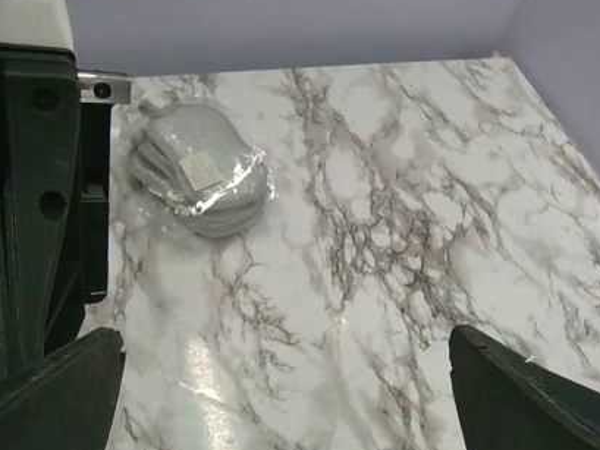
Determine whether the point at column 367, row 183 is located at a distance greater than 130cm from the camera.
no

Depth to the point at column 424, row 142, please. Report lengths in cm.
I'd estimate 74.8cm.

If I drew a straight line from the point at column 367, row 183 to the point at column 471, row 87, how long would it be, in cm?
Straight line: 27.5cm.

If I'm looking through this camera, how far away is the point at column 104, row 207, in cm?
The camera is 22.3cm from the point at column 104, row 207.

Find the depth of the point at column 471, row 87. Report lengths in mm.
Depth: 841mm.

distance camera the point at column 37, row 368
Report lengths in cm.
11.1cm.

